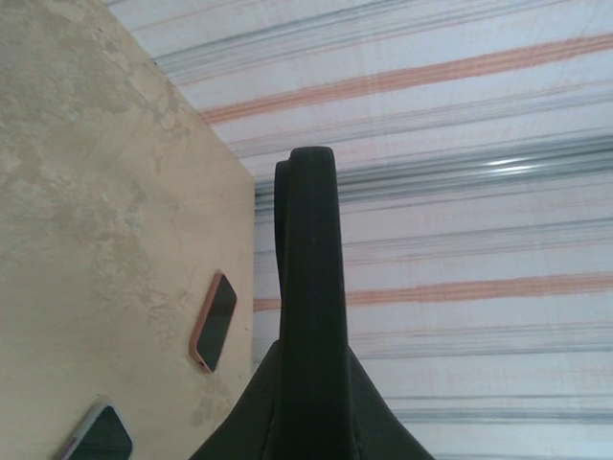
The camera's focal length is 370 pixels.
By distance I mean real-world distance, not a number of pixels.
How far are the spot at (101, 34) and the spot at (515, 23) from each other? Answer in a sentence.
Measured point to point, the spot at (101, 34) and the spot at (515, 23) are 49.8 cm apart.
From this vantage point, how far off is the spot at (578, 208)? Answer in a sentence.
From the lens, the spot at (578, 208) is about 73.6 cm away.
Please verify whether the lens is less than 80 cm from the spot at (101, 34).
yes
